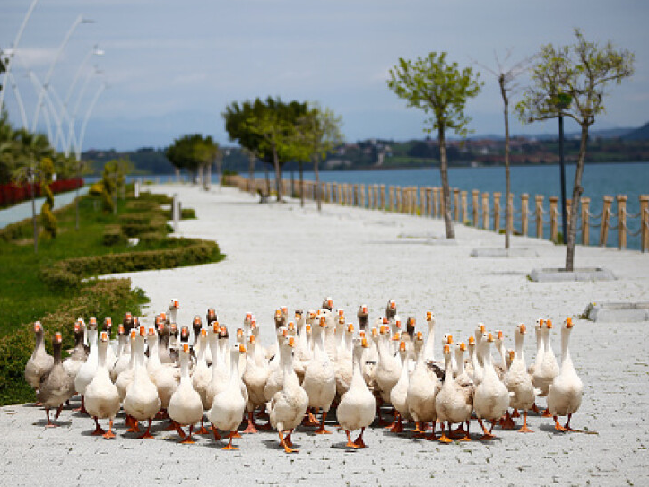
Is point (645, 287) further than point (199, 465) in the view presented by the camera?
Yes

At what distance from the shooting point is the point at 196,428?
27.5 ft

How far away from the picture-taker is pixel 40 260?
2240cm

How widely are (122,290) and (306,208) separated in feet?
119

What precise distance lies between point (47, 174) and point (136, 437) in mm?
27051

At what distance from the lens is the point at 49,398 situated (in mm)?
8391

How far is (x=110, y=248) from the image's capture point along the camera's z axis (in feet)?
82.1

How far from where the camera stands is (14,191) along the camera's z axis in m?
54.2

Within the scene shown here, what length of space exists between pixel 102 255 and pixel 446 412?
1583 cm

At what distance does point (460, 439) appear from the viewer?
312 inches

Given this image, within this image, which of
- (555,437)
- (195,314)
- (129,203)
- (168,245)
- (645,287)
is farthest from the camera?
(129,203)

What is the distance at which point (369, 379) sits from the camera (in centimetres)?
851

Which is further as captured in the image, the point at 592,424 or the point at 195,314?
the point at 195,314

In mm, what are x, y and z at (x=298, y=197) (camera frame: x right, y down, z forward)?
(-1881, -3354, 68489)

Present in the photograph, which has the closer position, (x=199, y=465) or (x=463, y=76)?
(x=199, y=465)

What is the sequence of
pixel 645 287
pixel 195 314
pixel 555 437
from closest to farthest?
pixel 555 437 → pixel 195 314 → pixel 645 287

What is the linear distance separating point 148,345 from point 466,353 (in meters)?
3.66

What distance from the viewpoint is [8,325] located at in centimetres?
1356

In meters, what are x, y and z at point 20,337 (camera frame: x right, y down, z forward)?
(-3.41, 1.05, 10.30)

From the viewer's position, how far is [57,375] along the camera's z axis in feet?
27.7

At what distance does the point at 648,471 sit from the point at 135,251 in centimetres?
1767

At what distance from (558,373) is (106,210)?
3642cm

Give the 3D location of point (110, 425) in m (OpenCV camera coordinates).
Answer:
(-1.89, 1.61, 8.16)
